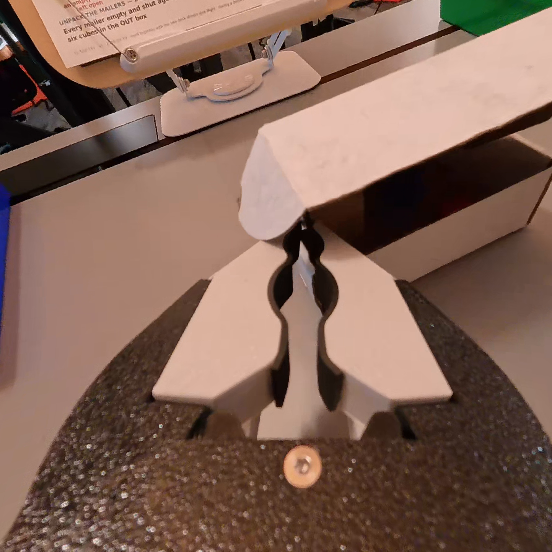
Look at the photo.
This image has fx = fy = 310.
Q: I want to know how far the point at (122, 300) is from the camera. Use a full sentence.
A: The distance from the camera to the point at (122, 300) is 25.9 cm.
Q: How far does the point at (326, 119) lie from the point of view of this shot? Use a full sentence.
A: In this image, the depth of the point at (326, 119) is roughly 11.1 cm.
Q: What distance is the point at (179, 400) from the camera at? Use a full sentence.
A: The distance from the camera to the point at (179, 400) is 6.8 cm.
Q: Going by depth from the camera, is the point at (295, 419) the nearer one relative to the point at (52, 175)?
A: Yes.
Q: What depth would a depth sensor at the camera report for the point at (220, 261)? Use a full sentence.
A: The point at (220, 261) lies at roughly 25.4 cm from the camera.
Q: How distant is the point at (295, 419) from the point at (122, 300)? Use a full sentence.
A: Going straight from the point at (122, 300) to the point at (295, 419) covers 16.8 cm.
